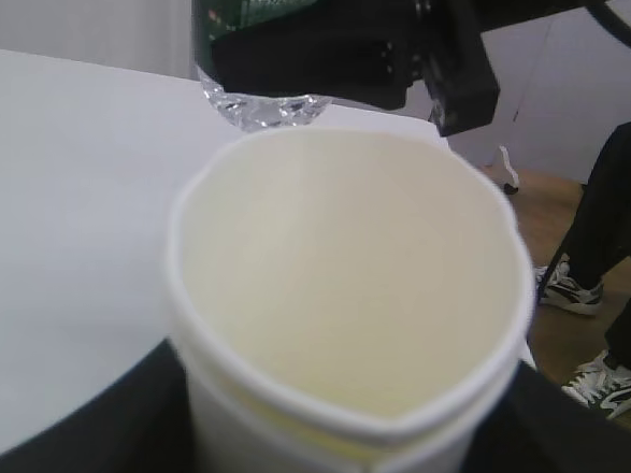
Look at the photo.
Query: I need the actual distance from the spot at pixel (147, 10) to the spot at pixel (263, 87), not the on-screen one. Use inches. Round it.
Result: 47 in
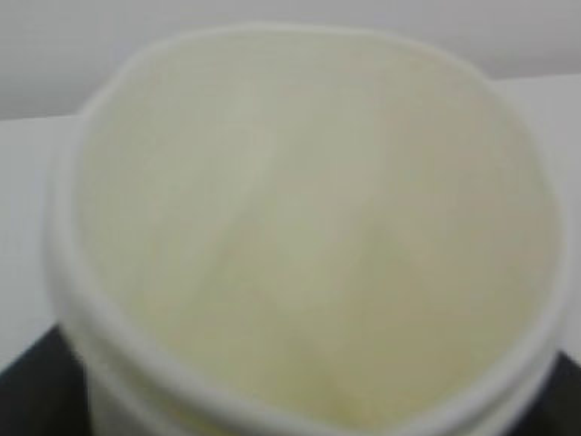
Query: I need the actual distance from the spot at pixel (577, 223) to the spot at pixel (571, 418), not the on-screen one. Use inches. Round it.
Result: 7 in
